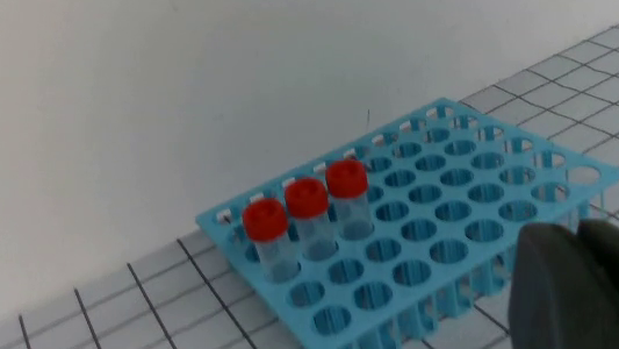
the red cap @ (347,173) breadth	0.030 m.
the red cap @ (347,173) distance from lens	0.519 m.
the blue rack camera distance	0.588 m.
